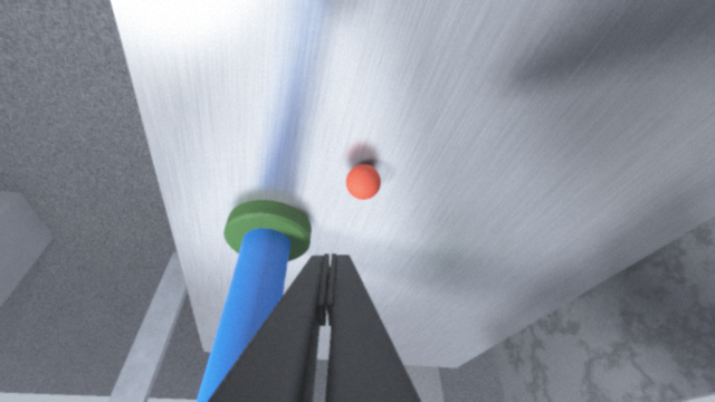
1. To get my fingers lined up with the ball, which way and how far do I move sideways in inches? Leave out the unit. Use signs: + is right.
0.7
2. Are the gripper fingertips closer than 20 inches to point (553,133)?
Yes.
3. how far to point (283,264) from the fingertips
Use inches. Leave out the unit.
7.6
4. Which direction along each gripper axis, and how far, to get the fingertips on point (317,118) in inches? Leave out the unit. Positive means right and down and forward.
(-0.7, -1.2, 5.8)
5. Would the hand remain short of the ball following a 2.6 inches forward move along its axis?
Yes.
